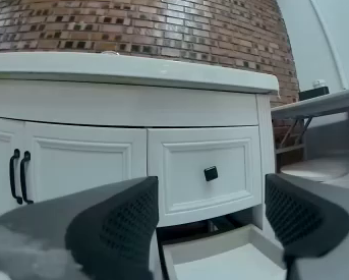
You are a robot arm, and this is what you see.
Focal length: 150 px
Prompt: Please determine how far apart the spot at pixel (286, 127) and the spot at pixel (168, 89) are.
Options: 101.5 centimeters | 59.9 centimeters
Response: 101.5 centimeters

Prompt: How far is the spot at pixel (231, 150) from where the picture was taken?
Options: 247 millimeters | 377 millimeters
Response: 377 millimeters

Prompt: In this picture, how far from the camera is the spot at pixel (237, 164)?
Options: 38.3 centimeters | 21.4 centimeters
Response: 38.3 centimeters

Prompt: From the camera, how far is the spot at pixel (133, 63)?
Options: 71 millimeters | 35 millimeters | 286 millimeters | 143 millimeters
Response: 286 millimeters

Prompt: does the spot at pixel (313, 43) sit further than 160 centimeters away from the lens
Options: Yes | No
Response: No

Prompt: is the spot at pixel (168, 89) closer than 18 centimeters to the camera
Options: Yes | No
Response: No

